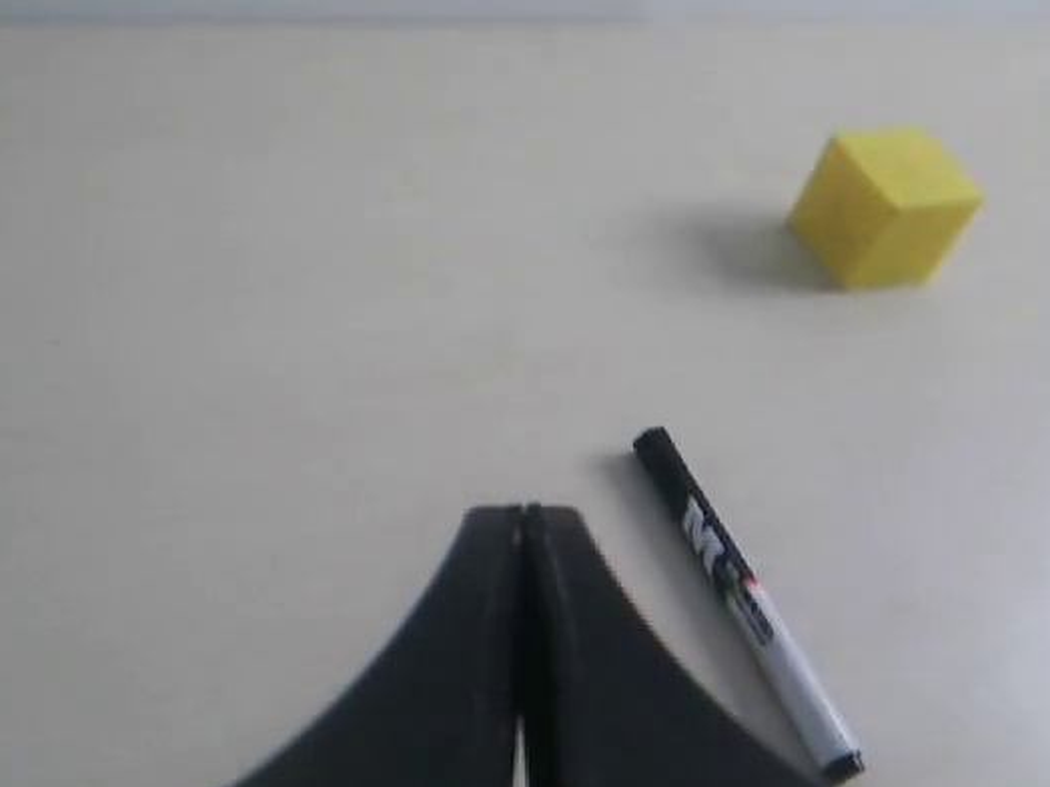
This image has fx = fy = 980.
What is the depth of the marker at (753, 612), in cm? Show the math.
Real span ≈ 14.5 cm
Edge pixels: (647, 429), (849, 775)
Span in pixels = √((849 − 647)² + (775 − 429)²) = 401 px
Depth = focal length × real span / span in pixels = 980 × 14.5 / 401 = 35.4 cm
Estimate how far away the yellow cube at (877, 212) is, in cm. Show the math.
Real span ≈ 9.1 cm
Edge pixels: (835, 276), (929, 136)
Span in pixels = √((929 − 835)² + (276 − 136)²) = 169 px
Depth = focal length × real span / span in pixels = 980 × 9.1 / 169 = 52.8 cm
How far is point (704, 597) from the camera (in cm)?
37.8
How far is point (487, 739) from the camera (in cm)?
7.0
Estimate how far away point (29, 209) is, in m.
0.458
